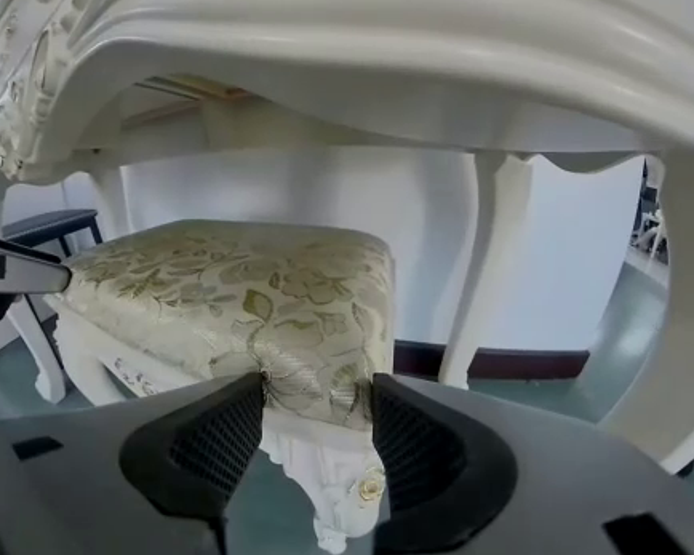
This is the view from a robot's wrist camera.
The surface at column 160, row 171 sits 480 mm from the camera.
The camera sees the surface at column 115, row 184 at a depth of 445 mm.
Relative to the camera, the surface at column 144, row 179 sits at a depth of 494 mm.
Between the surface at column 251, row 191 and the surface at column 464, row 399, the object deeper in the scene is the surface at column 251, row 191.
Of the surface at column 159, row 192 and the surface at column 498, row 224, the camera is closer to the surface at column 498, row 224.
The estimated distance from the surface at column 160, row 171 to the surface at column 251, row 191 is 276 mm.
